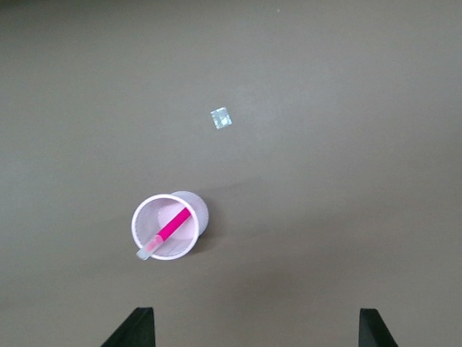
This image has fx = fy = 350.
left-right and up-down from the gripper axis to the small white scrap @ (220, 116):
Left 8.4 centimeters / up 13.6 centimeters
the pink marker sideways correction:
Left 14.2 centimeters
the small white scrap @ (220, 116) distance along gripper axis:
39.4 centimeters
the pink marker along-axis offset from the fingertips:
33.4 centimeters
